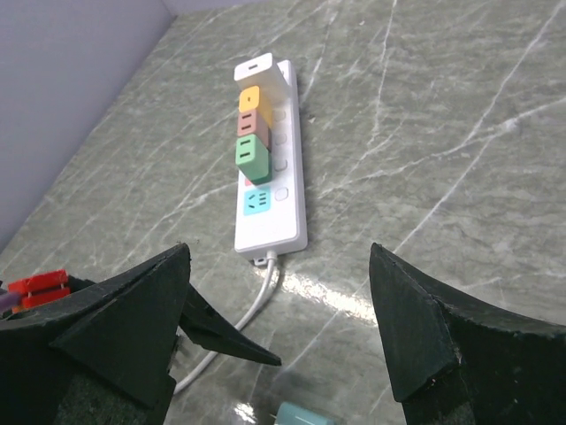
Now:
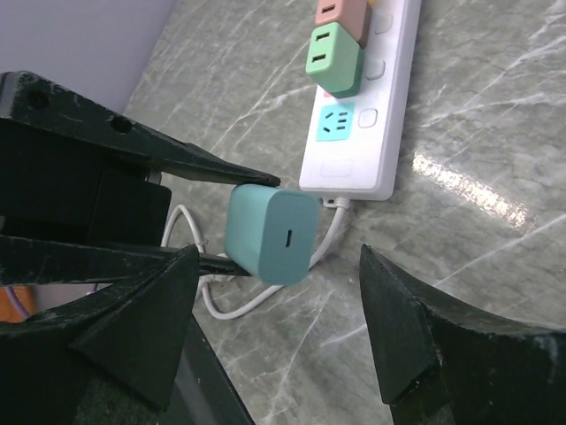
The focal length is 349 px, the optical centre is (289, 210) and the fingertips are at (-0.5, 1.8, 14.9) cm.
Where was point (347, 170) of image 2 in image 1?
[272, 229]
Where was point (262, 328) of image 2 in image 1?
[211, 390]
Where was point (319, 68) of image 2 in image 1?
[247, 160]
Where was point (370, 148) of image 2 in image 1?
[287, 212]
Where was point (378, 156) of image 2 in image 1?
[294, 216]
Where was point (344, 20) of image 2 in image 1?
[258, 133]
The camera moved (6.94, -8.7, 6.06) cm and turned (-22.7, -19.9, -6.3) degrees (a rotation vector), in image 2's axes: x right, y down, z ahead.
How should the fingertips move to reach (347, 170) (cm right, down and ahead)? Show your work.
In image 1: (272, 229)
Lens distortion: small
With the camera's turn undone = (272, 229) rotated by (22.7, 19.9, 6.3) degrees = (407, 87)
Disparity in y = 87 − 170 = -83 px
Pixels from centre = 87 − 210 = -123 px
Depth = (focal length × move down − pixels from centre × move ahead) / disparity = (349 × (-8.7) − (-123) × 6.06) / (-83) = (-3036.3 − (-745.38)) / (-83) = -2290.92 / (-83) = 27.6 cm
Right of the camera = (x − centre x) × depth / focal length = (347 − 289) × 27.6 / 349 = 4.6 cm
Down from the camera = (y − centre y) × depth / focal length = (170 − 210) × 27.6 / 349 = -3.2 cm
From the fingertips = (right, down, depth) − fingertips = (4.6, -3.2, 27.6) − (-0.5, 1.8, 14.9) = (5.1, -5.0, 12.7) cm
Between the fingers? no
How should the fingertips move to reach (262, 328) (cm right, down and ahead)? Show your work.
In image 1: (211, 390)
Lens distortion: small
With the camera's turn undone = (211, 390) rotated by (22.7, 19.9, 6.3) degrees = (327, 233)
Disparity in y = 233 − 328 = -95 px
Pixels from centre = 233 − 210 = 23 px
Depth = (focal length × move down − pixels from centre × move ahead) / disparity = (349 × (-8.7) − 23 × 6.06) / (-95) = (-3036.3 − 139.38) / (-95) = -3175.68 / (-95) = 33.4 cm
Right of the camera = (x − centre x) × depth / focal length = (262 − 289) × 33.4 / 349 = -2.6 cm
Down from the camera = (y − centre y) × depth / focal length = (328 − 210) × 33.4 / 349 = 11.3 cm
From the fingertips = (right, down, depth) − fingertips = (-2.6, 11.3, 33.4) − (-0.5, 1.8, 14.9) = (-2.1, 9.5, 18.5) cm
Between the fingers? no
